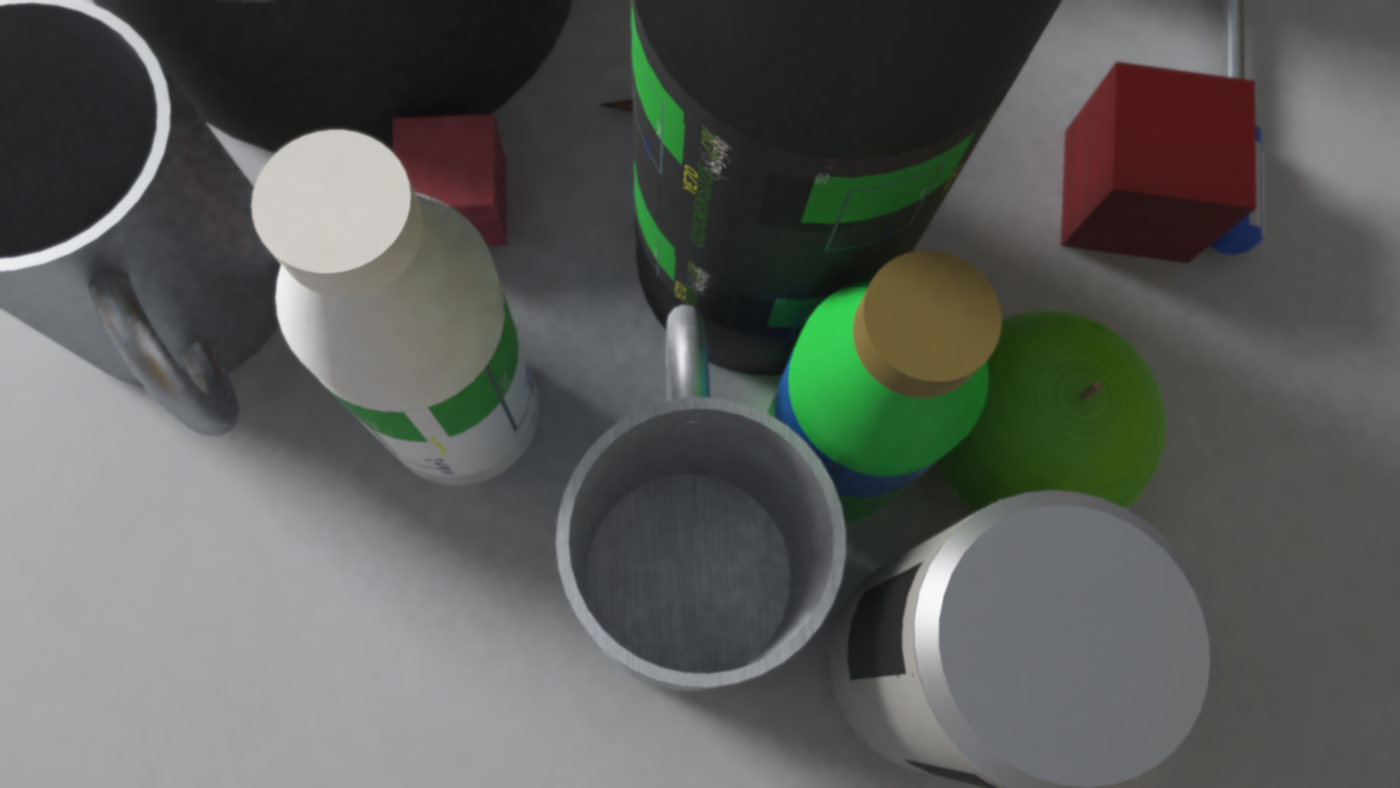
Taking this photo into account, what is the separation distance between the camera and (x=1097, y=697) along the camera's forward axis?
0.23 m

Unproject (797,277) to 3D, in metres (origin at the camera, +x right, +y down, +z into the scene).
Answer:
(0.025, -0.030, 0.288)

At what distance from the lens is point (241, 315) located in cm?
34.5

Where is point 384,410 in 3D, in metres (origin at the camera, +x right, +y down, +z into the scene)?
(-0.076, 0.004, 0.268)

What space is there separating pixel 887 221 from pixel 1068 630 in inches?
3.94

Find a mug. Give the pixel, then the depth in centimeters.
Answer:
(151,239), 28.5 centimeters

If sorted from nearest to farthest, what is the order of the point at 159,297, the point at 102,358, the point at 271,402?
the point at 159,297 → the point at 102,358 → the point at 271,402

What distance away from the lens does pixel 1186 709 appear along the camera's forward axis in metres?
0.23

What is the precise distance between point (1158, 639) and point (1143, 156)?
17.8 cm

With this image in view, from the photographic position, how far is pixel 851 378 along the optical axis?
25.8 centimetres

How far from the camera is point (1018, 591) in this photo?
0.776ft

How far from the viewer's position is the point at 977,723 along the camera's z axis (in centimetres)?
22.9

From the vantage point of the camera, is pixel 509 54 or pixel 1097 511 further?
pixel 509 54

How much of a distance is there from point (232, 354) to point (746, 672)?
0.663 ft

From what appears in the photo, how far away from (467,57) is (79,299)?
13.7 centimetres

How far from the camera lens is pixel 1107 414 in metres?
0.31

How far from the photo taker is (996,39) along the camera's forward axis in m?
0.19

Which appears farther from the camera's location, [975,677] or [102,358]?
[102,358]
